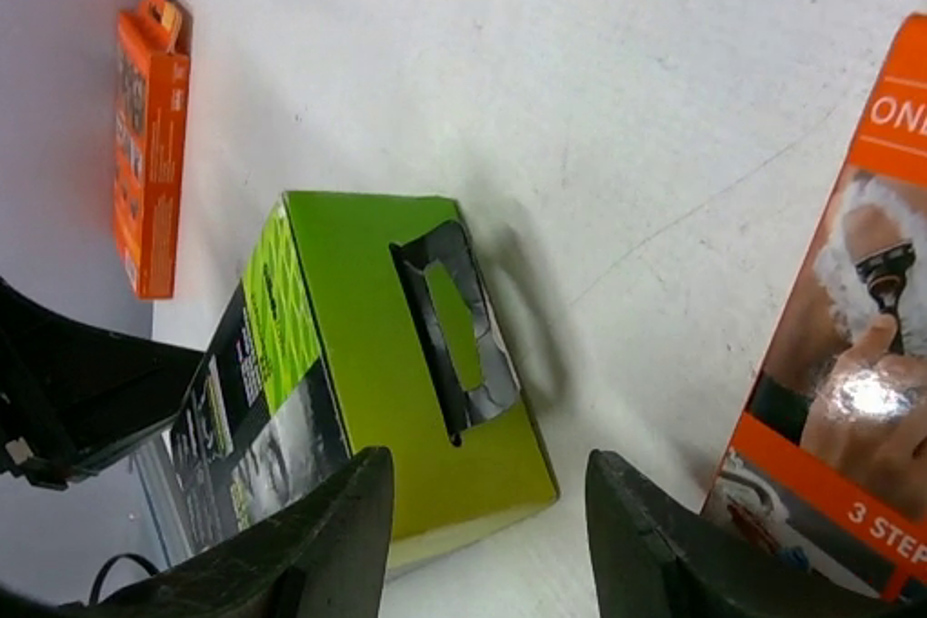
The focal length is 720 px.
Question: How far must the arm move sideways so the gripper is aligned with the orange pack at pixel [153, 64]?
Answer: 20.0 centimetres to the left.

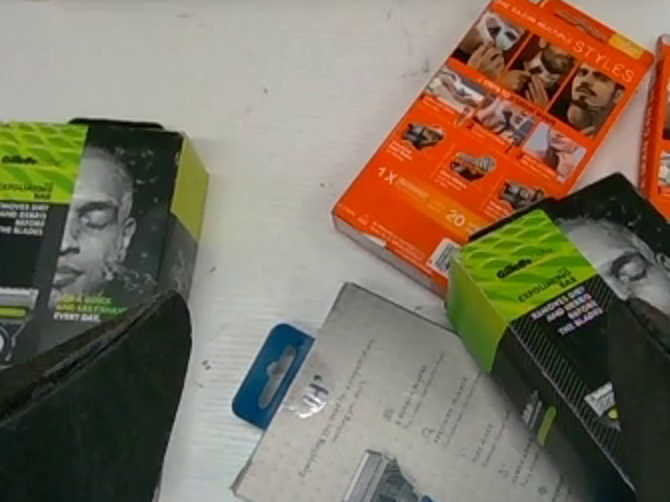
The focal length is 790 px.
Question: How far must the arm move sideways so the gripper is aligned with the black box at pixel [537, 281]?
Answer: 5.0 centimetres to the right.

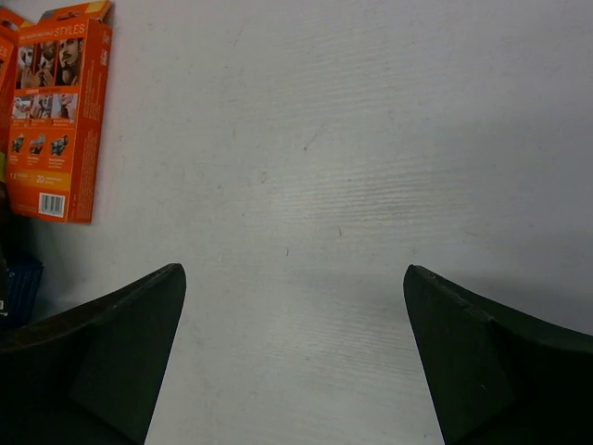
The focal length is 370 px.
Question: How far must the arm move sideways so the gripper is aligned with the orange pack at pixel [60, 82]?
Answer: 19.7 centimetres to the left.

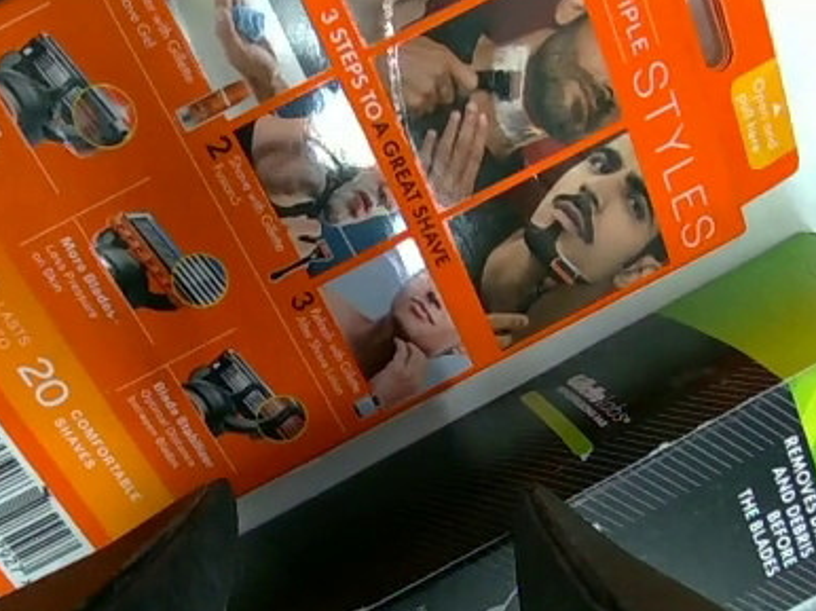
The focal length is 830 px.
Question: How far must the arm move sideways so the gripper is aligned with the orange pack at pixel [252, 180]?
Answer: 2.3 centimetres to the left.

